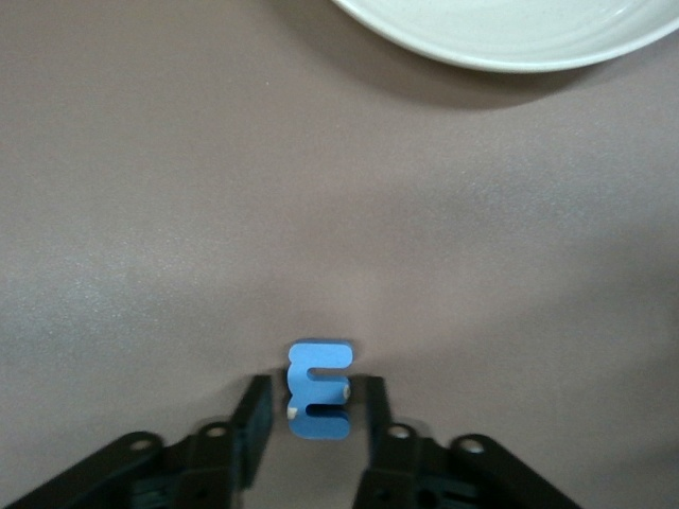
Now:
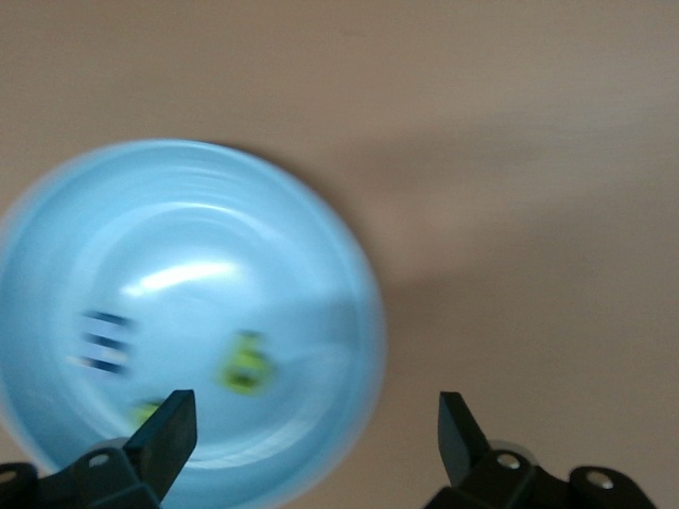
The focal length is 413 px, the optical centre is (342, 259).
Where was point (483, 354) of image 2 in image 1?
out of view
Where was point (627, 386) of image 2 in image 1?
[27, 462]
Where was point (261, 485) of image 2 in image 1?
out of view
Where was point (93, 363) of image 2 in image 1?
out of view
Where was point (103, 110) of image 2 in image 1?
out of view
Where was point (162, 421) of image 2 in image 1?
on the gripper
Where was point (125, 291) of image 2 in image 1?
out of view
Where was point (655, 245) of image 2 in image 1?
[49, 249]
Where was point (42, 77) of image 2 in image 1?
out of view
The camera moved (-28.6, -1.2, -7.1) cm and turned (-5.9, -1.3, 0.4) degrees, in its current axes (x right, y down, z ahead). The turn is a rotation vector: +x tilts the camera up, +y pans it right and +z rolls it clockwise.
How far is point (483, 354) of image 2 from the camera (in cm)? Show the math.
Match in image 1: out of view, so can't triangulate
Depth by eye ~ 23.6 cm
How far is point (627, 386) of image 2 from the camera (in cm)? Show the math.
Match in image 1: (27, 462)
Lens distortion: small
With the camera's turn undone = (27, 462) rotated by (5.9, 1.3, -0.4) degrees = (56, 411)
Shift in x = 56 - 627 = -571 px
Pixels from centre = 56 - 342 = -286 px
Depth = (focal length * move right - pixels from centre * move ahead) / shift = (413 * (-28.6) - (-286) * (-7.1)) / (-571) = (-11811.8 - 2030.6) / (-571) = -13842.4 / (-571) = 24.2 cm
